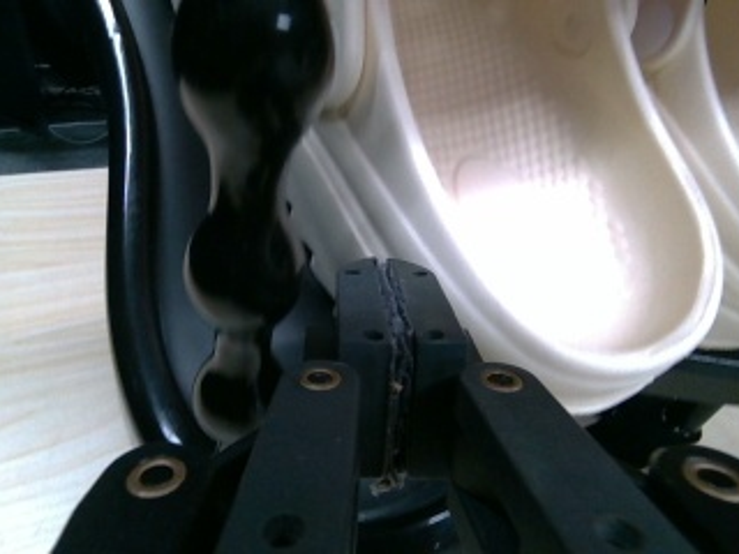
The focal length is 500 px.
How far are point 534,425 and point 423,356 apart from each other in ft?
0.064

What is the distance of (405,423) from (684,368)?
0.448 ft

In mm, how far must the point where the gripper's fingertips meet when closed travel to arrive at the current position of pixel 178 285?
53

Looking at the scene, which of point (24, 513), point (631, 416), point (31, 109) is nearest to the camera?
point (24, 513)

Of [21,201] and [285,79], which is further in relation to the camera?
[21,201]

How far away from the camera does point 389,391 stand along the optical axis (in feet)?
0.264

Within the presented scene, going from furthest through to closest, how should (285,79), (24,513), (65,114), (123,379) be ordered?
(65,114) > (24,513) > (123,379) > (285,79)

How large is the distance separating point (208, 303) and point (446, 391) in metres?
0.038

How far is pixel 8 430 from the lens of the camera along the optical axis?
21.9 centimetres

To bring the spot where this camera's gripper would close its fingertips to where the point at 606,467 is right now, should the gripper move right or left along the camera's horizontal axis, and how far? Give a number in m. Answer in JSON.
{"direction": "right", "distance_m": 0.023}

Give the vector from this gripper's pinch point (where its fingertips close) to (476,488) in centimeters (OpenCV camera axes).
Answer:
(1.2, 2.1, -4.6)

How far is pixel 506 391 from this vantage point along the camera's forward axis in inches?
2.80

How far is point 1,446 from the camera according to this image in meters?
0.213

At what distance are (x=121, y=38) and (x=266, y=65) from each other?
5.26 inches

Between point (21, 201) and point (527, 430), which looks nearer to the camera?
point (527, 430)

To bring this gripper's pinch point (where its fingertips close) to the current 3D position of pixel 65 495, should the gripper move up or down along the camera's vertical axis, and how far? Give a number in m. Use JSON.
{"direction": "down", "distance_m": 0.085}

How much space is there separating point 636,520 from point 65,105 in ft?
6.867

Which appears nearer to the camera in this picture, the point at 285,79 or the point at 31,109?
the point at 285,79

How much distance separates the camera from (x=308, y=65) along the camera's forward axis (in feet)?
0.163

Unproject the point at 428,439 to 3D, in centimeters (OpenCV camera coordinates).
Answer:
(0.9, 2.6, 8.0)

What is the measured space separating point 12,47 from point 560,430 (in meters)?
1.673

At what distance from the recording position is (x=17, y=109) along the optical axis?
55.25 inches

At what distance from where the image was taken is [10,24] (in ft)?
4.041

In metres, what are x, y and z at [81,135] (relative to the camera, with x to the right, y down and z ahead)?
(-0.943, -0.466, 1.583)

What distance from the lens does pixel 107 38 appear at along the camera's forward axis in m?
0.150

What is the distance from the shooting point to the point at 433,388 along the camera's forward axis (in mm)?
79

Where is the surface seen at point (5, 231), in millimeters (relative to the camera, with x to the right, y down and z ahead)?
(-242, -30, 317)
